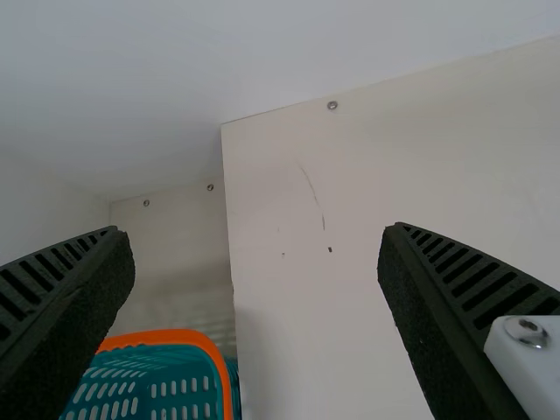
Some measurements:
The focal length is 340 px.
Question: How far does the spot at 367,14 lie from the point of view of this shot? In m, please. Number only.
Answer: 0.387

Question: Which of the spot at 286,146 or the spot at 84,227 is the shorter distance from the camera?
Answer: spot at 286,146

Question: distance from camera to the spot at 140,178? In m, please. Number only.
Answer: 0.653

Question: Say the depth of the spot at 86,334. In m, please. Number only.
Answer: 0.087

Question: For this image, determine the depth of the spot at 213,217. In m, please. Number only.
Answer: 0.653

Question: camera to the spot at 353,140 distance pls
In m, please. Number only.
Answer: 0.473

